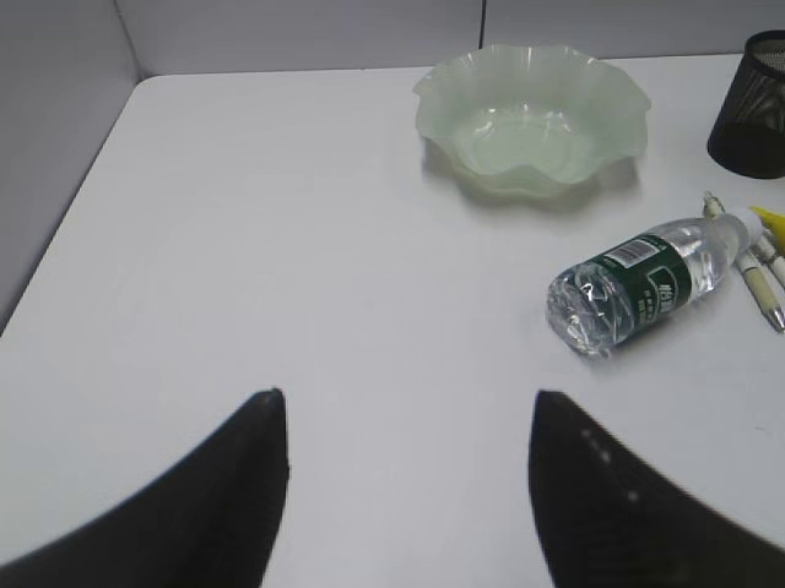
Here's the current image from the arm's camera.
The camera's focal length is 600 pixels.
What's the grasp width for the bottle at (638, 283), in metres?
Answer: 0.056 metres
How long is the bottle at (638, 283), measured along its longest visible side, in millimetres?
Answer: 169 millimetres
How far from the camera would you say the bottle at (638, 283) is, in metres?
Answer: 0.394 metres
